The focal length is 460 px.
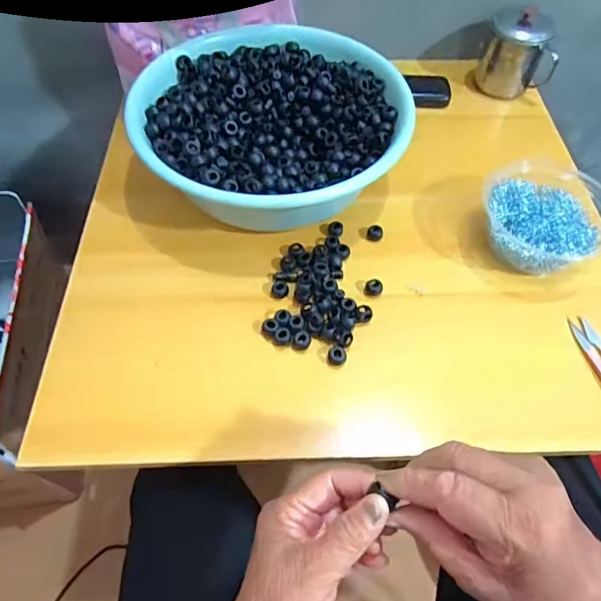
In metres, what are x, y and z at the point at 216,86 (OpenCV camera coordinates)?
(-0.091, -0.233, 0.500)

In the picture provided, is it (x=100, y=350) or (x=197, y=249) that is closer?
(x=100, y=350)

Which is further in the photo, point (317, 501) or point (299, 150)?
point (299, 150)

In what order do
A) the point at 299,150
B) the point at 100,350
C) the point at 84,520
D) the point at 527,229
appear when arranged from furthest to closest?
the point at 84,520
the point at 299,150
the point at 527,229
the point at 100,350

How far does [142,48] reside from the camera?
558mm

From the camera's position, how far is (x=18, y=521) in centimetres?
81.9

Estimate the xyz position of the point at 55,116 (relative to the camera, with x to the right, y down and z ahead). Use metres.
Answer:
(-0.421, -0.317, 0.792)

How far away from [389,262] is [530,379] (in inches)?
7.07

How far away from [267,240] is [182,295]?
4.55 inches

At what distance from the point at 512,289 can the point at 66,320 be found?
0.449 meters

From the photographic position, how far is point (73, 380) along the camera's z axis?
408 millimetres

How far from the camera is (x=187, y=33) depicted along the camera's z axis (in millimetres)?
564

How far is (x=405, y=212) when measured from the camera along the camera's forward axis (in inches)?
21.08

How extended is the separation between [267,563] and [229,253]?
0.318m

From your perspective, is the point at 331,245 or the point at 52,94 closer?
the point at 331,245

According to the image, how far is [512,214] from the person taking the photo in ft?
1.584

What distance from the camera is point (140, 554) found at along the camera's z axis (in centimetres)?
42.7

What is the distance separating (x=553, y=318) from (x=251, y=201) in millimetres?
322

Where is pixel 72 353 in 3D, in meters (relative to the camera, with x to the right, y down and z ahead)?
(-0.208, 0.048, 0.418)

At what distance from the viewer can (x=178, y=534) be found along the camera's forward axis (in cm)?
45.3

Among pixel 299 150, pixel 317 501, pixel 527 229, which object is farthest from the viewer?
pixel 299 150

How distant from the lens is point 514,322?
0.461m

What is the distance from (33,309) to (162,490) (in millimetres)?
414
